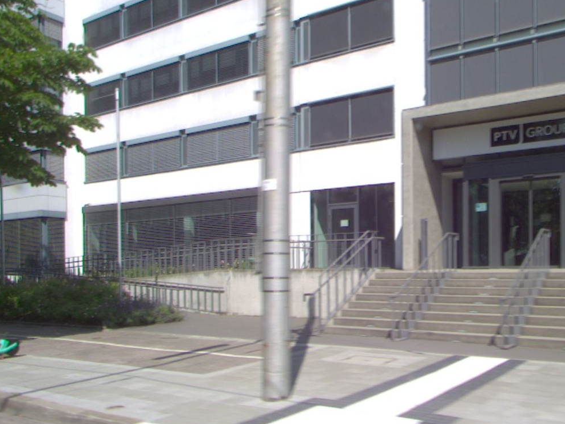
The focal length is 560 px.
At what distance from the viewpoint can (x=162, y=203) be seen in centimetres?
2578

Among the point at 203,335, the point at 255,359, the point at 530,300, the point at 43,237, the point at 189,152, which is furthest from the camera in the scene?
the point at 43,237

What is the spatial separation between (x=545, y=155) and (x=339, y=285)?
6241 mm

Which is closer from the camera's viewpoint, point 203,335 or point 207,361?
point 207,361

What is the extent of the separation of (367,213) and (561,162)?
11.0 m

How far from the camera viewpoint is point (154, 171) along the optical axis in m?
26.5

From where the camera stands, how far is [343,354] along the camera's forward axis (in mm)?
9105

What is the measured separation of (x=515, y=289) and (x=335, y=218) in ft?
42.5

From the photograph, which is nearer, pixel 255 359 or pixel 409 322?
pixel 255 359

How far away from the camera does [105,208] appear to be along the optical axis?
28525 mm

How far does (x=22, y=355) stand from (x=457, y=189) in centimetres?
1344

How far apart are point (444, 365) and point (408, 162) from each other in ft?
27.7

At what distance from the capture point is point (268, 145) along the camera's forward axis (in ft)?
21.1

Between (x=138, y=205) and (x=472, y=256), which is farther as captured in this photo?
(x=138, y=205)

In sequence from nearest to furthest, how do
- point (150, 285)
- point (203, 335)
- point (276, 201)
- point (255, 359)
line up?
point (276, 201) → point (255, 359) → point (203, 335) → point (150, 285)

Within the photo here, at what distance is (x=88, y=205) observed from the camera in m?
29.4

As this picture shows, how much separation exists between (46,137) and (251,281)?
6808mm

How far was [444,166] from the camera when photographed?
55.4 feet

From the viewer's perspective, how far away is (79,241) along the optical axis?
98.6 feet

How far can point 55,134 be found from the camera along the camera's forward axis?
12.7 m

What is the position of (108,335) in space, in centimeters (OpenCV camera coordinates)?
(-380, 265, 1293)

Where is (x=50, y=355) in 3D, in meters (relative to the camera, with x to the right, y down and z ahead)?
(-4.09, 2.49, 10.57)

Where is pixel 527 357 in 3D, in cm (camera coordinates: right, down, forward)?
(375, 213, 805)
